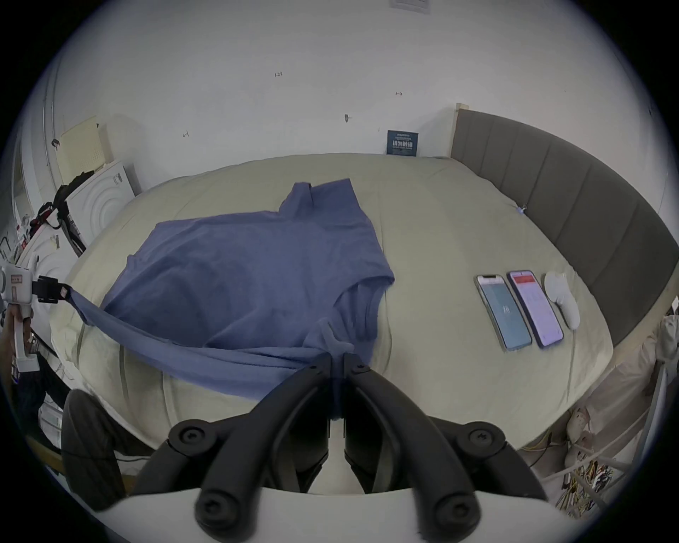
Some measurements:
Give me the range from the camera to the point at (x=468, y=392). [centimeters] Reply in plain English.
The picture puts the point at (x=468, y=392) at a depth of 18.3 cm.

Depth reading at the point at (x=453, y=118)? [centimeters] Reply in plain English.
In this image, the depth of the point at (x=453, y=118) is roughly 77.5 cm.

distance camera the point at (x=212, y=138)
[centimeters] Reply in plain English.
The estimated depth of the point at (x=212, y=138) from the camera is 85.0 cm.

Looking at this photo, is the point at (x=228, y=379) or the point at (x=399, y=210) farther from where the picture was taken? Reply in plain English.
In this photo, of the point at (x=228, y=379) and the point at (x=399, y=210), the more distant one is the point at (x=399, y=210).

